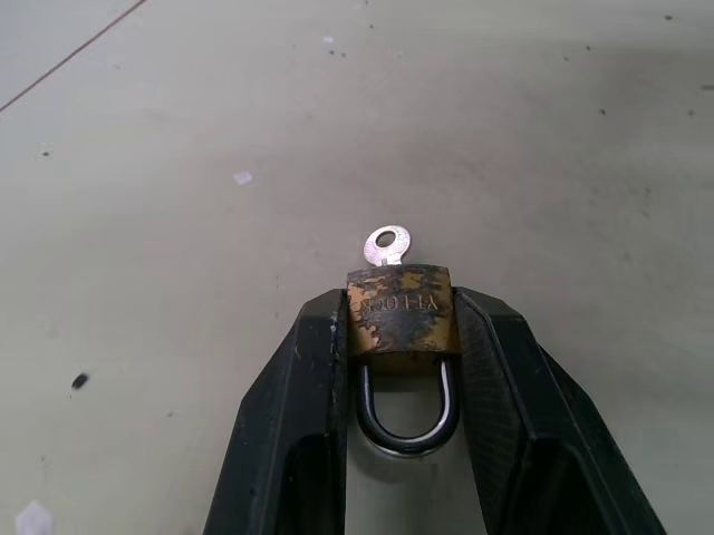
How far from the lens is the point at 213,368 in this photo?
0.312 feet

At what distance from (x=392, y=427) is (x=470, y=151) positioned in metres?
0.088

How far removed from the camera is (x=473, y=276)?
10.8cm

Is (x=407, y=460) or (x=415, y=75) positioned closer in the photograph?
(x=407, y=460)

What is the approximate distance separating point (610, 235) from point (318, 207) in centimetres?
7.8

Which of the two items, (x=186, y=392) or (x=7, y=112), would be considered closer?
(x=186, y=392)

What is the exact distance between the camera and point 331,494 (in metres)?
0.064

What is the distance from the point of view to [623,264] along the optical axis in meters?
0.109

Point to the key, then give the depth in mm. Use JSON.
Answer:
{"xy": [388, 243], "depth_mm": 113}

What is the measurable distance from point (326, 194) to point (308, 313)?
51mm

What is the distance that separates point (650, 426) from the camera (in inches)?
3.29

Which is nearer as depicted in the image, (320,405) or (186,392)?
(320,405)

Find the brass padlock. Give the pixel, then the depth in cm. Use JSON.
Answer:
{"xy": [402, 311], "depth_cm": 9.0}

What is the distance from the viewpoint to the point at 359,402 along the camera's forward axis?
8.5cm

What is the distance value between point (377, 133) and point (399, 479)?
0.102 m

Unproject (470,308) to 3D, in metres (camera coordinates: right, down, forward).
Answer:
(0.022, 0.007, 0.084)

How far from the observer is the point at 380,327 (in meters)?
0.089

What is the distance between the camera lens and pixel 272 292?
0.350 feet

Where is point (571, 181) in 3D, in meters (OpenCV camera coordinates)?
(0.063, -0.026, 0.128)
